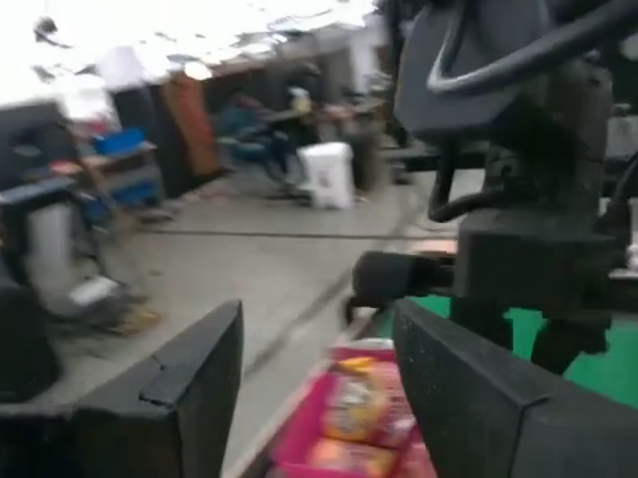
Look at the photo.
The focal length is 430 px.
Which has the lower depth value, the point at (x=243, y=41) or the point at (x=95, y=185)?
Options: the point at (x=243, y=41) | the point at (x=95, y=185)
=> the point at (x=95, y=185)
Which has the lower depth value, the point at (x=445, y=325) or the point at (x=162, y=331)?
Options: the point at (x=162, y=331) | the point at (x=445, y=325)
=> the point at (x=445, y=325)
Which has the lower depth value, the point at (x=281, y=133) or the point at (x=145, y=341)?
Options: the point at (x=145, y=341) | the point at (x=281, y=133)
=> the point at (x=145, y=341)
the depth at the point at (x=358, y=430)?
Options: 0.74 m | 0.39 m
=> 0.39 m
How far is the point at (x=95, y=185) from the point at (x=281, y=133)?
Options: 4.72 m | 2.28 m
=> 2.28 m
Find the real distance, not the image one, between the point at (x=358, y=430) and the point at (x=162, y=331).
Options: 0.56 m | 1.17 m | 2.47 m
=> 2.47 m
